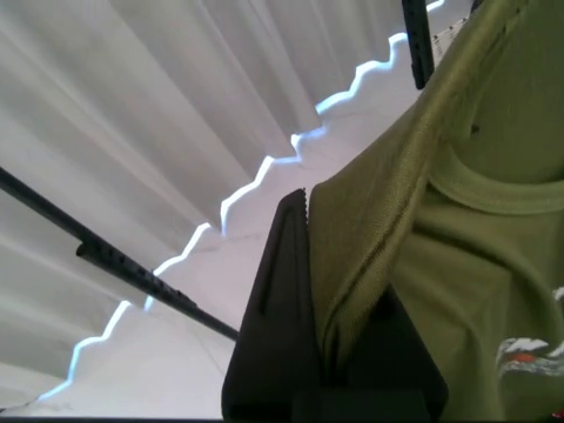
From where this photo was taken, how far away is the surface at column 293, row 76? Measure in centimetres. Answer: 139.6
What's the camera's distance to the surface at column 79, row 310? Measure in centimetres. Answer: 136.2
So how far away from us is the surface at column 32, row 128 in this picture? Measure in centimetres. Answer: 101.0
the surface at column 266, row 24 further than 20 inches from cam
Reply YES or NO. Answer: YES
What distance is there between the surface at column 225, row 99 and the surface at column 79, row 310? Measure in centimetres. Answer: 92.0
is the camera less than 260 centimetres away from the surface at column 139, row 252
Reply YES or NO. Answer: YES
